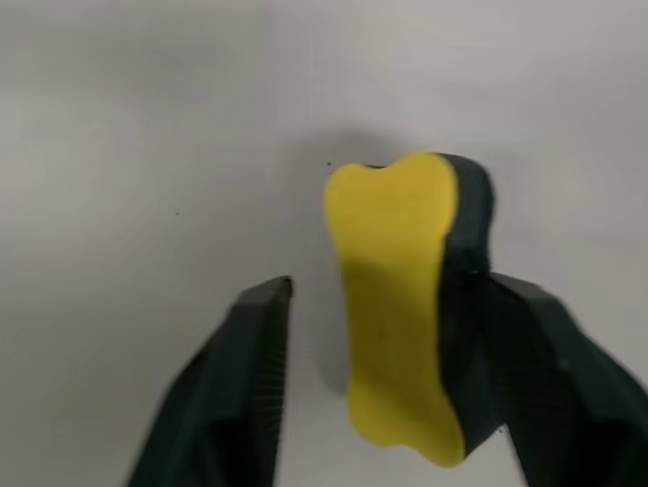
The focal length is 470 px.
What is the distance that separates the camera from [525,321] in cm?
7.7

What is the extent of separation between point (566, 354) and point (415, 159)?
4.7 cm

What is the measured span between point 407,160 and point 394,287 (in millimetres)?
27

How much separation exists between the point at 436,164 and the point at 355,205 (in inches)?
0.76

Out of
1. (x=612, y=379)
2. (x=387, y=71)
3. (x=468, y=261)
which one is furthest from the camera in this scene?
(x=387, y=71)

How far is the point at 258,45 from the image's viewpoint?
5.13 inches

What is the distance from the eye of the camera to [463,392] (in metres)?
0.095

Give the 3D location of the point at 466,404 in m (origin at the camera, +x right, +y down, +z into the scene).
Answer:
(0.030, 0.034, 0.095)

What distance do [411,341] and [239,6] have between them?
0.102m

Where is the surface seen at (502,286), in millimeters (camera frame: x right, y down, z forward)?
(34, 8, 87)

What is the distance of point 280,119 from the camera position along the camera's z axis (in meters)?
0.130

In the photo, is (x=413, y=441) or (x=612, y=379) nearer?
(x=612, y=379)

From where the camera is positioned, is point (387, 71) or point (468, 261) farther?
point (387, 71)

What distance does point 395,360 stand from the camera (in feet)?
0.326

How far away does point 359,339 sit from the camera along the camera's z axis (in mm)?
106

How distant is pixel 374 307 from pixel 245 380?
0.137 feet

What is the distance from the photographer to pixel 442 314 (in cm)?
9.2

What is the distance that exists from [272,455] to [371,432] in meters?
0.040

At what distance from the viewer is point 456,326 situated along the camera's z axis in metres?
0.095

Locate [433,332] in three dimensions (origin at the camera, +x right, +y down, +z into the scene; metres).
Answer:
(0.022, 0.018, 0.092)

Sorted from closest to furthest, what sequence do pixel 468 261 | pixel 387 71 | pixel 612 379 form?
pixel 612 379 → pixel 468 261 → pixel 387 71

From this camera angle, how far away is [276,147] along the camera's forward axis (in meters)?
0.129

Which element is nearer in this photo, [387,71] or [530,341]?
[530,341]
